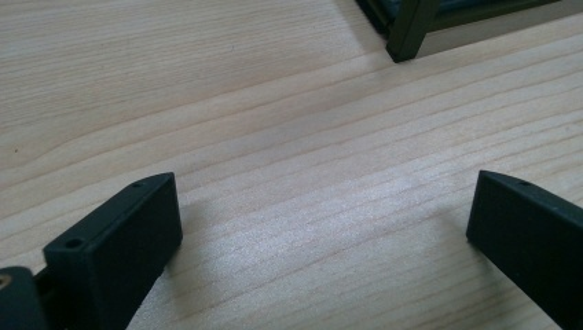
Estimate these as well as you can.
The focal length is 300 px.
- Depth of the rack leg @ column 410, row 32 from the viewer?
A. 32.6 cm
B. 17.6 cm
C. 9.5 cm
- C. 9.5 cm
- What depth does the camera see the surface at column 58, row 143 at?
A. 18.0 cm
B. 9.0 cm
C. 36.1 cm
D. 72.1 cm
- B. 9.0 cm
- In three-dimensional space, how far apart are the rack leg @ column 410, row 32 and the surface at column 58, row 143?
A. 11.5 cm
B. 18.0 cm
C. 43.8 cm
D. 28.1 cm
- A. 11.5 cm
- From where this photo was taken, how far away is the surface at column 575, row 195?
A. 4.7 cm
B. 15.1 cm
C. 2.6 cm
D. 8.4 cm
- D. 8.4 cm
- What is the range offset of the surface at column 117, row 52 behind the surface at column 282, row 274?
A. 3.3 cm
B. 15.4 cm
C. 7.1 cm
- A. 3.3 cm
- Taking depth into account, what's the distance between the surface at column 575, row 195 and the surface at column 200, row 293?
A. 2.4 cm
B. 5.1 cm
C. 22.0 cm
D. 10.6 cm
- D. 10.6 cm
